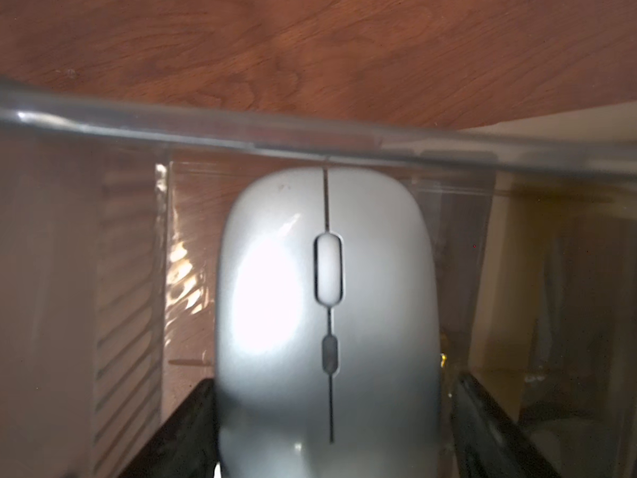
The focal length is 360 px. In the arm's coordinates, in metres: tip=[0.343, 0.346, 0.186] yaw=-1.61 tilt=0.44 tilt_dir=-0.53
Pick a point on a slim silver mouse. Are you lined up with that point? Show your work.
Slim silver mouse: pixel (327, 299)
Where the gripper would land: (345, 399)
Error right in the picture ≈ -0.006 m
Error up in the picture ≈ 0.028 m
Picture right, in the arm's axes = (cos(yaw), sin(yaw)) = (cos(-1.61), sin(-1.61)) = (-0.039, -0.999)
Picture up, in the arm's axes = (-sin(yaw), cos(yaw)) = (0.999, -0.039)
Move = error right * picture right + error up * picture up = -0.006 * (-0.039, -0.999) + 0.028 * (0.999, -0.039) = (0.028, 0.005) m
Target = tip + move = (0.343, 0.346) + (0.028, 0.005) = (0.371, 0.351) m
Distance to move = sqrt(0.028^2 + 0.005^2) = 0.028 m
Lined up (within 0.02 m)? 0.028 >= 0.02, so no
